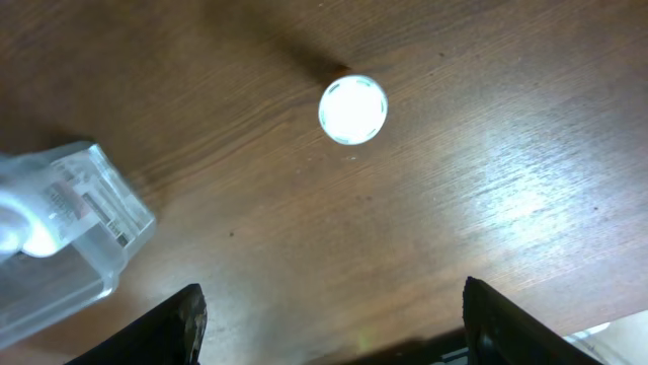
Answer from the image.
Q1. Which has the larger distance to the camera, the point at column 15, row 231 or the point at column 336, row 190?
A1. the point at column 336, row 190

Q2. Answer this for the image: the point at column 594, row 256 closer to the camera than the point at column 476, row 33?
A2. no

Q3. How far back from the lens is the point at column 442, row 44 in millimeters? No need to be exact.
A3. 277 millimetres

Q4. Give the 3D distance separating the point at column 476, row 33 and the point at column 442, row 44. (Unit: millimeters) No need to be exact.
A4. 28 millimetres

